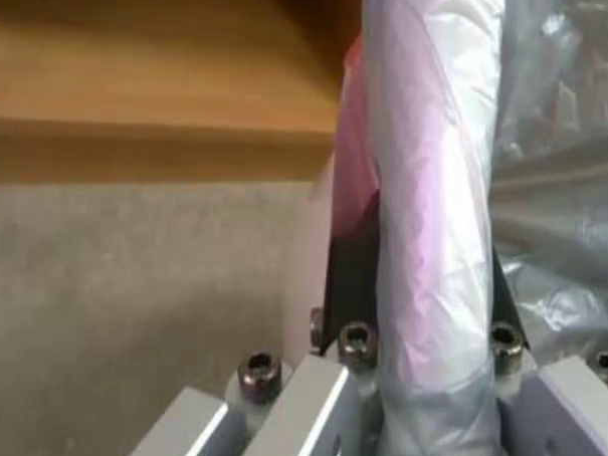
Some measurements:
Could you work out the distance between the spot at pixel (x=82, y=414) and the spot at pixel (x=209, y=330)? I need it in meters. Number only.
0.103
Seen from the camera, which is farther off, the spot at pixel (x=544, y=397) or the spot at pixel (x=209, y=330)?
spot at pixel (x=209, y=330)
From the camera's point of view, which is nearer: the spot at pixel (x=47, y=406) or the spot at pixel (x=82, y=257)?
spot at pixel (x=47, y=406)
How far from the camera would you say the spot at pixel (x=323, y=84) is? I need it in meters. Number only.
0.525
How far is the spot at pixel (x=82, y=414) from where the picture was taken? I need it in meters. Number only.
0.368
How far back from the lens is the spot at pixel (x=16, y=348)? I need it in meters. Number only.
0.378
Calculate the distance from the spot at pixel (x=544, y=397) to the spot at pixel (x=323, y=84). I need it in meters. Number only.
0.464
